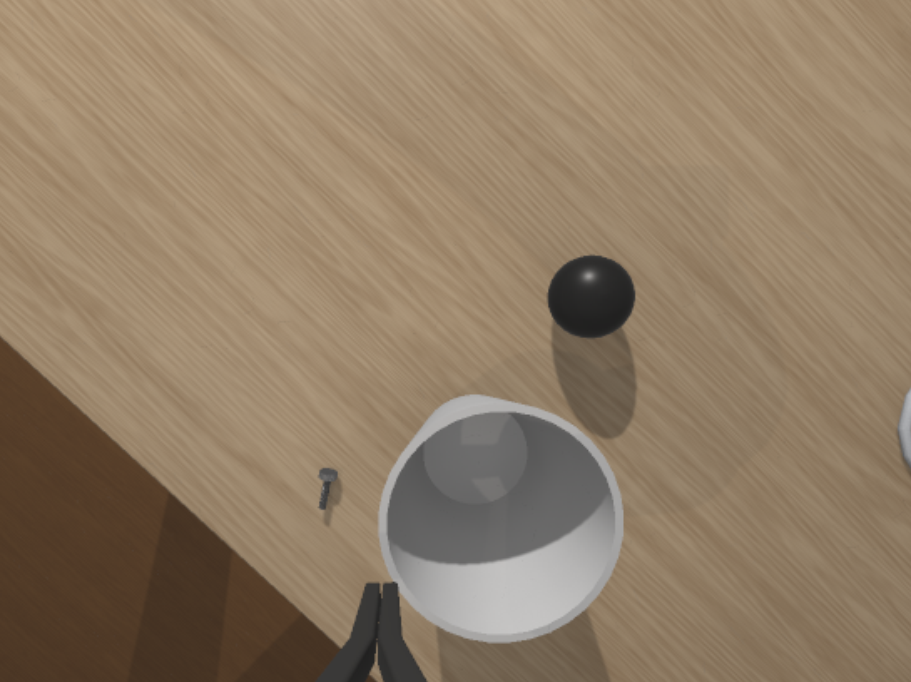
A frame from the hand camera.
**Question:** How far off are the gripper fingertips from the bolt at x=326, y=482, in meters?
**Answer:** About 0.100 meters

**Question:** fingers to the cup at x=500, y=520 how far
Give it in meters.
**Answer:** About 0.095 meters

**Question:** Need to align with the ball at x=590, y=296: what's my horizontal and vertical correction, in meters?
**Answer:** Right 0.089 meters, up 0.097 meters

**Question:** How much more forward travel do the fingers need to be level with the surface at x=430, y=167, in meters?
**Answer:** About 0.102 meters

**Question:** How much should the claw move across and up or down to aim at the surface at x=430, y=167, in meters?
**Answer:** Right 0.019 meters, up 0.163 meters

**Question:** Along the approach direction, how far must the gripper still advance to reach the ball at x=590, y=296, in meters?
**Answer:** About 0.060 meters

**Question:** Tell me whether the surface at x=739, y=560 sits left of the fingers.
**Answer:** Nope

